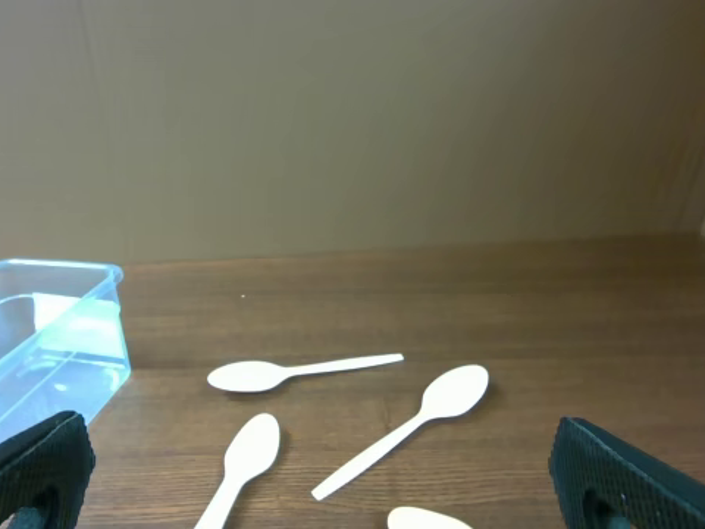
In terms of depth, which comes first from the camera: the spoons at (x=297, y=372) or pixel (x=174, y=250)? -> The spoons at (x=297, y=372).
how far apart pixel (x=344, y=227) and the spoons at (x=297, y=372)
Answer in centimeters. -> 26.0 centimeters.
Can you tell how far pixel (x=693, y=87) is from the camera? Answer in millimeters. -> 592 millimeters.
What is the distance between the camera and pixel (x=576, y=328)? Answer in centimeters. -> 47.2 centimeters.
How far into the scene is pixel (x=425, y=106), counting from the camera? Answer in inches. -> 22.3 inches.
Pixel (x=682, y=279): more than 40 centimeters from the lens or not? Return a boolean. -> True
